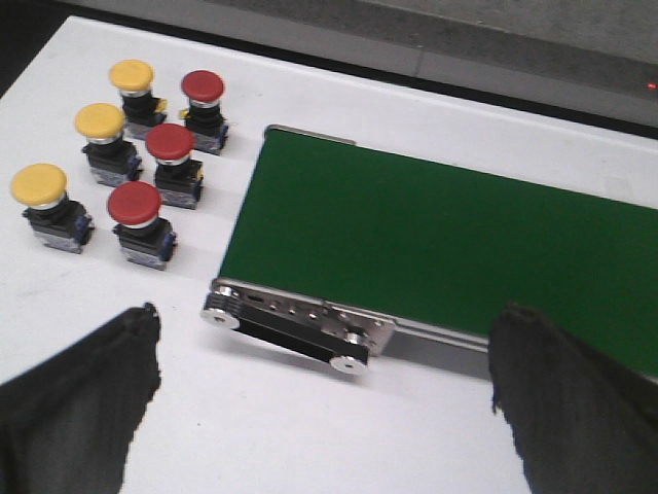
1. open gripper how much for the red button @ (170, 141) (centimetres)? No need to be exact. Say it as you would aloud.
Four centimetres.
2. What's the depth to the yellow button @ (39, 184) (centimetres)? No need to be exact. Say it as you would aloud.
Thirty-seven centimetres.
3. dist the red button @ (170, 141) to the yellow button @ (39, 184) (centimetres)? No need to be exact. Say it as you would aloud.
Ten centimetres.
